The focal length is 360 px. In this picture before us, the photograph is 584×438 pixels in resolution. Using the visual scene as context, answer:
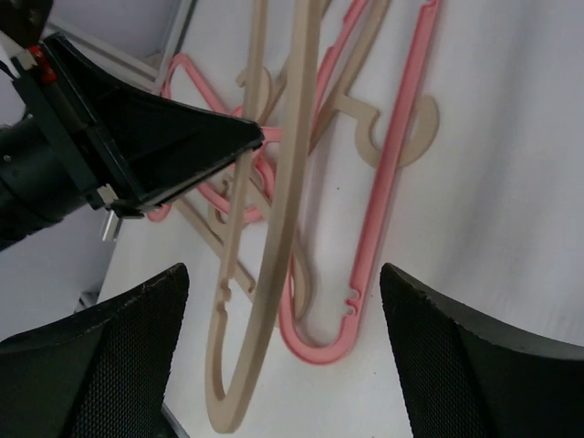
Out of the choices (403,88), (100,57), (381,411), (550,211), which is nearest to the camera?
(550,211)

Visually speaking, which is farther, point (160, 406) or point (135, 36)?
point (135, 36)

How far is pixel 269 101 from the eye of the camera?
1.428 feet

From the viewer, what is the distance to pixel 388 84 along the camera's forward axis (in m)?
0.340

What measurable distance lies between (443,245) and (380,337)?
91mm

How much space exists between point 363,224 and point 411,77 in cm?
13.8

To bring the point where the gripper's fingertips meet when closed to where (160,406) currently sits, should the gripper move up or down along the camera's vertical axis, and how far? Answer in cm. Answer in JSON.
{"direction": "down", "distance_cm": 4.1}

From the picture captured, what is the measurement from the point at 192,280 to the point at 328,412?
0.252 meters

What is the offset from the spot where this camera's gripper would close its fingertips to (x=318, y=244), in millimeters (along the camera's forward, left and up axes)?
(206, -30, -2)

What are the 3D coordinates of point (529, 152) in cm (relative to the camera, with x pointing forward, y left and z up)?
(25.1, -16.9, 4.9)

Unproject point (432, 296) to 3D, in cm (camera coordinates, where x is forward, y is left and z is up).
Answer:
(10.8, -4.3, -2.2)

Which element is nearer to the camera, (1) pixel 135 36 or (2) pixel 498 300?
(2) pixel 498 300

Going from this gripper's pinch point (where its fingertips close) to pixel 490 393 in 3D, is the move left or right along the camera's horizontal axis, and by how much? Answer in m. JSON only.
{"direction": "right", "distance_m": 0.043}

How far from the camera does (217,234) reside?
0.460 metres

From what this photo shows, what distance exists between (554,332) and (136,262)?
0.564 metres

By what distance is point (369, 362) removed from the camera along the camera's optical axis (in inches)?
11.67

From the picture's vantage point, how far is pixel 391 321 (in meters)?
0.135

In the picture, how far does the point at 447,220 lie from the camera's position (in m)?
0.278

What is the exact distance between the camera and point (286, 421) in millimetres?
337

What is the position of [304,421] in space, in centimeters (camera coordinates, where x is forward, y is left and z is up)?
(32.5, -1.1, -18.2)

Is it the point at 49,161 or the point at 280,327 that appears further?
the point at 280,327

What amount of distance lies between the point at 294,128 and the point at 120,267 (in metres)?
0.589

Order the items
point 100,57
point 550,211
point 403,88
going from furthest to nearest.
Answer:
point 100,57 > point 403,88 > point 550,211

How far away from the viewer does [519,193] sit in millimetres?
250

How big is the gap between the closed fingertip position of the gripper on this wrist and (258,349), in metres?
0.035

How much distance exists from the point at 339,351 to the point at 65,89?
273 millimetres

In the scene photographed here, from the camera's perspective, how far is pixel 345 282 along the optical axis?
0.327 metres
